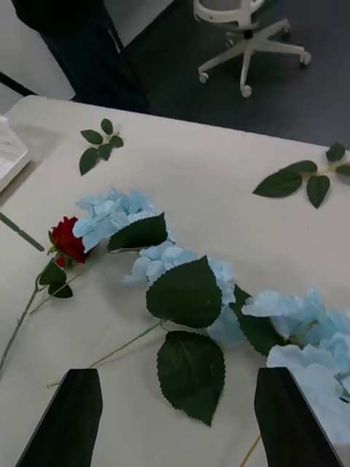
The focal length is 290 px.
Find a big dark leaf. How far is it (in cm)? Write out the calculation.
Pixel: (193, 375)
Edges: (177, 408), (202, 336)
Size in the image = sqrt((202 - 177)^2 + (408 - 336)^2) = 76 px
True size: about 8.7 cm
Depth = focal length * true size / size in the image = 290 * 8.7 / 76 = 33.2 cm
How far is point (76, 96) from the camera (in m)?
2.48
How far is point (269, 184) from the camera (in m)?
0.46
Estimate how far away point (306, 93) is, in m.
1.59
